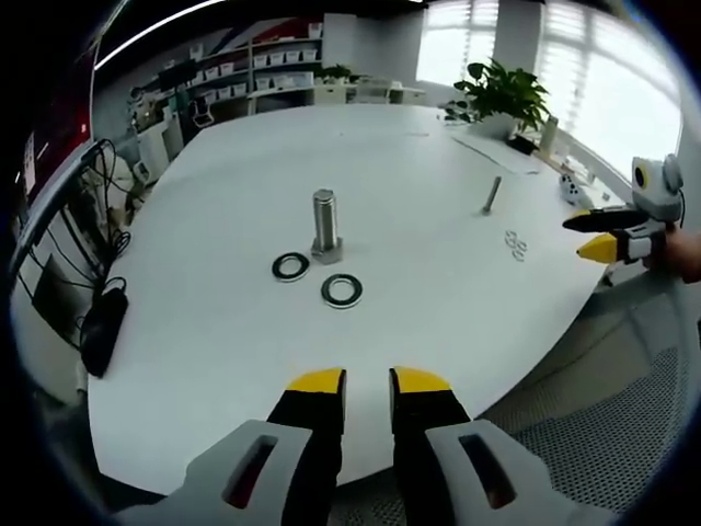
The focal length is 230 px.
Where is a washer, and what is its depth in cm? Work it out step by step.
Position in the image: (340, 278)
Edge pixels: (321, 291), (362, 291)
Size in the image = 362 - 321 = 41 px
Physical size ~ 3.6 cm
Distance from the camera = focal length * physical size / size in the image = 230 * 3.6 / 41 = 20.2 cm
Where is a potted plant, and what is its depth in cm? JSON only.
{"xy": [500, 95], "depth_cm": 60.8}
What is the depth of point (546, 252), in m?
0.263
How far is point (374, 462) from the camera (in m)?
0.113
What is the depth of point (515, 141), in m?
0.685
